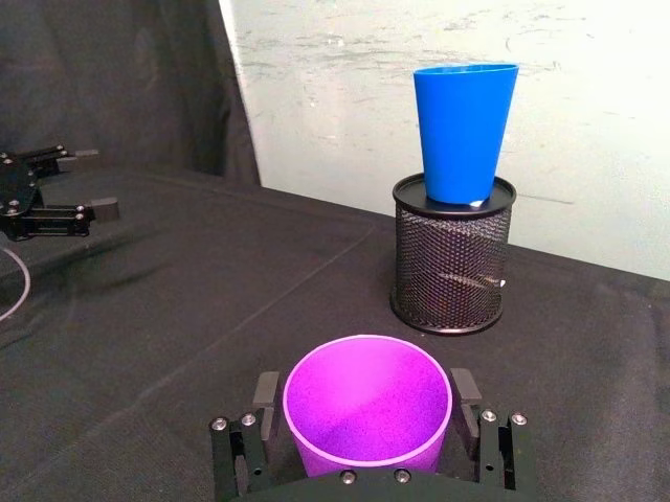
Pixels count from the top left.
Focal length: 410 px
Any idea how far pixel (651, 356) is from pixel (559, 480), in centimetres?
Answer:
12.8
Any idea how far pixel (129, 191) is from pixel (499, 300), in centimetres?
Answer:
58.8
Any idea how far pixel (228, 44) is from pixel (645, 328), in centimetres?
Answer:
95.2
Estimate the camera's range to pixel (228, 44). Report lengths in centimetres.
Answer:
93.5
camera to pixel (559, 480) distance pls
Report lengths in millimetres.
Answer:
202
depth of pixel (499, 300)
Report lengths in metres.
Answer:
0.317
